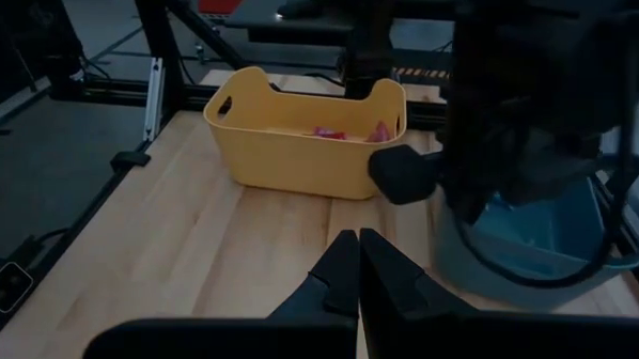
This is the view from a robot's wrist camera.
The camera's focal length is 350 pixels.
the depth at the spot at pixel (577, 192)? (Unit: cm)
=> Around 43.8 cm
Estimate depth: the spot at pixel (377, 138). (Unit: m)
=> Around 0.582 m
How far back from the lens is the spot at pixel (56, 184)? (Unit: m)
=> Around 1.715 m
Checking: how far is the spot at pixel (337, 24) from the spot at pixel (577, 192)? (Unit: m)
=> Around 0.672 m
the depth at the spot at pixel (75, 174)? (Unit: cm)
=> Around 176.5 cm
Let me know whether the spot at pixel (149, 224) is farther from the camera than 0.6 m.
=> No
